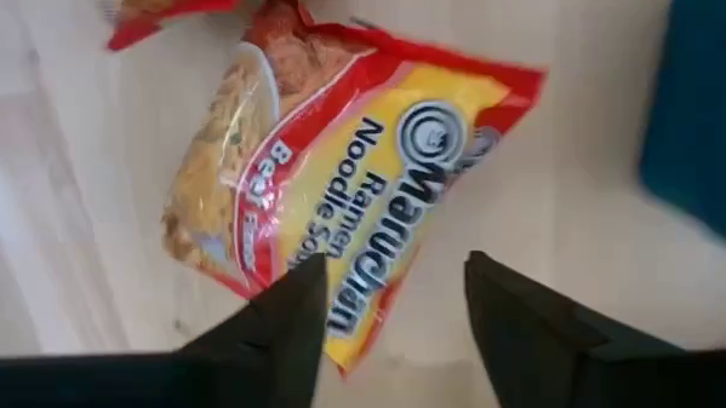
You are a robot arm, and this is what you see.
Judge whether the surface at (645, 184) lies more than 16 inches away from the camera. No
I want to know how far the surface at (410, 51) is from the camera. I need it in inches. Measured from the camera, the surface at (410, 51) is 5.7 inches away.
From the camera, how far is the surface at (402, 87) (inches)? The camera's distance to the surface at (402, 87) comes out to 5.4 inches.
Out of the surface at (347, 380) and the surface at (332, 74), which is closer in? Between the surface at (347, 380) and the surface at (332, 74), the one more in the foreground is the surface at (332, 74).
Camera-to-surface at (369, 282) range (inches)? The camera sees the surface at (369, 282) at a depth of 6.0 inches.
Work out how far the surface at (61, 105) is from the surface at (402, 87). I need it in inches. The direct distance between the surface at (61, 105) and the surface at (402, 87) works out to 6.3 inches.
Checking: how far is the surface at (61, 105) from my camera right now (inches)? The image puts the surface at (61, 105) at a depth of 7.2 inches.
